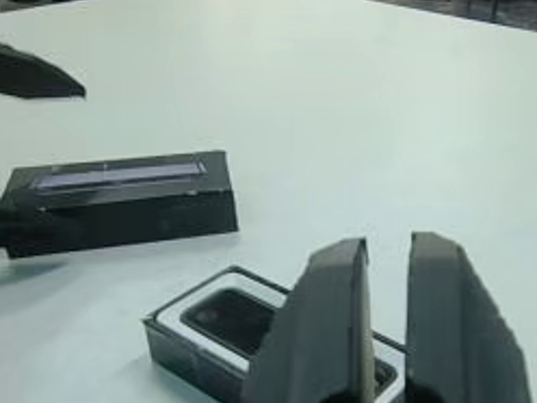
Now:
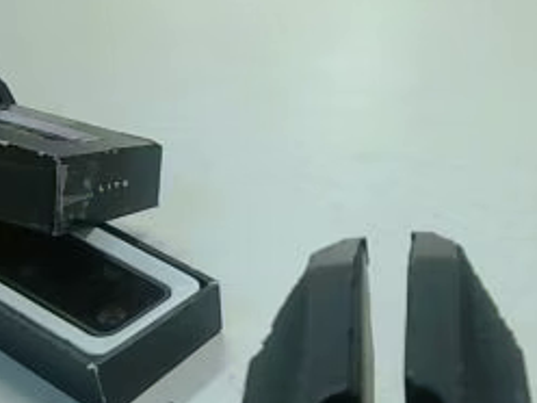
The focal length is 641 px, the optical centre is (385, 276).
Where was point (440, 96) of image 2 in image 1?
out of view
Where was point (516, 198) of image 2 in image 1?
out of view
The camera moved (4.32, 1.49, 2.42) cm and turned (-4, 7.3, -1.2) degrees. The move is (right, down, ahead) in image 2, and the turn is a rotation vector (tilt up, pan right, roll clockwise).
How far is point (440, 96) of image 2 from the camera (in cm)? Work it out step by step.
Same point in image 1: out of view, so can't triangulate
Depth by eye ~ 40.8 cm
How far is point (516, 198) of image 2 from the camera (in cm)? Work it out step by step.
Same point in image 1: out of view, so can't triangulate
Depth by eye ~ 31.3 cm
